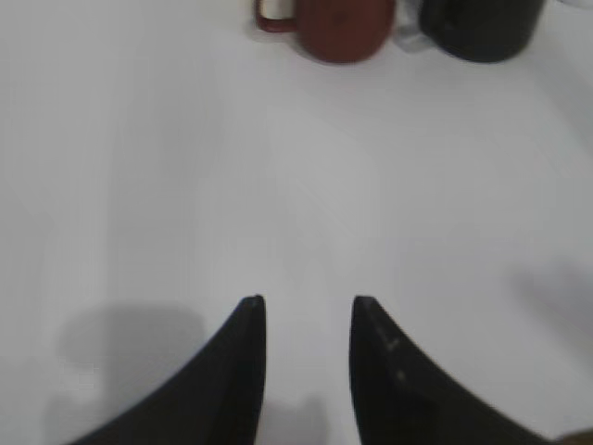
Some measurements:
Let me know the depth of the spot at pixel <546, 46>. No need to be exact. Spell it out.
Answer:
forty-one centimetres
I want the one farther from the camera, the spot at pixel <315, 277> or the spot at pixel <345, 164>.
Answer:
the spot at pixel <345, 164>
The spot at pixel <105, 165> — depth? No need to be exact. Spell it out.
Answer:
thirty-four centimetres
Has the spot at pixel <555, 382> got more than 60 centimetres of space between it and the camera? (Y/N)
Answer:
N
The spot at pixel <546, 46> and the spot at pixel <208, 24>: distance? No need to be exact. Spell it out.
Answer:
thirty-one centimetres
